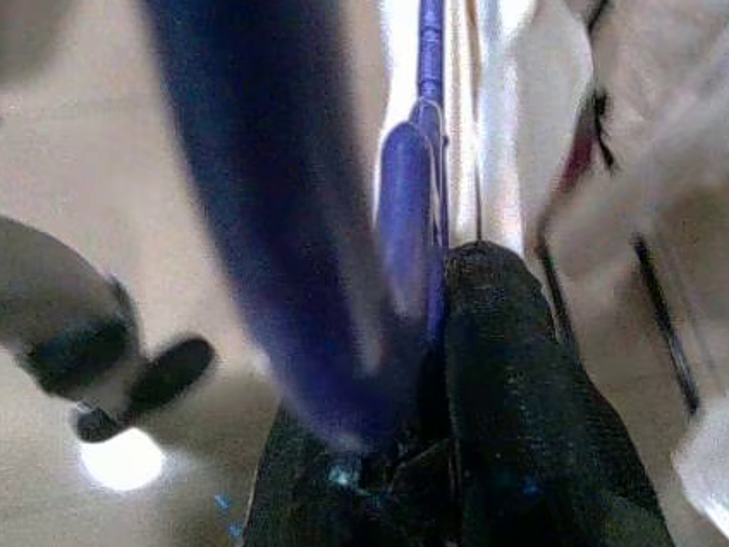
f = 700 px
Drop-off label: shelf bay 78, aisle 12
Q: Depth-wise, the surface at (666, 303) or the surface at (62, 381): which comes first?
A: surface at (62, 381)
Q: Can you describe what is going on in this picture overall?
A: A blurry close-up shows long, rounded blue-purple shapes next to the black, textured gripper at the bottom. Behind them is a pale beige floor, with part of someone's leg and dark footwear on the left. Blurry white shapes and thin dark bars fill the right side.
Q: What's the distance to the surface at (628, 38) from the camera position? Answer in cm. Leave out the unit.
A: 51.2
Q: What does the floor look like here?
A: It is a smooth, pale beige floor.
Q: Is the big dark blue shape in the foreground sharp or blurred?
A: Blurred
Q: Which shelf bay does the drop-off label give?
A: The label gives shelf bay 78.
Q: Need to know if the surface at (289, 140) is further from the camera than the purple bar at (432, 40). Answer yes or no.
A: no
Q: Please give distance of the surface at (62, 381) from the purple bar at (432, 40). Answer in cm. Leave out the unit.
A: 50.5
